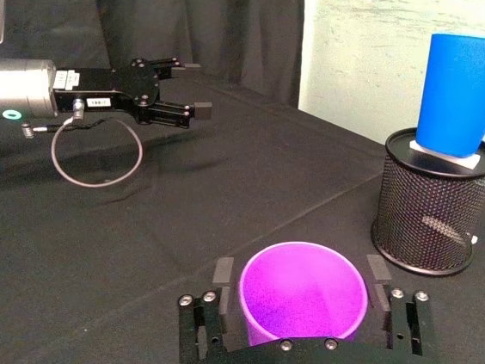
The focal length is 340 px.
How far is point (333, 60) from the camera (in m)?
0.915
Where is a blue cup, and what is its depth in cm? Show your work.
Location: (464, 93)
Opposite edges: (461, 156), (480, 38)
Size in the image = sqrt((480 - 461)^2 + (156 - 38)^2) = 120 px
Physical size: about 8.2 cm
Depth = focal length * physical size / size in the image = 340 * 8.2 / 120 = 23.2 cm
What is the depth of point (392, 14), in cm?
74.3
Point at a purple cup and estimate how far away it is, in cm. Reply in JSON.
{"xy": [303, 291], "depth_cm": 17.1}
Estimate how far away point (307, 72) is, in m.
0.997
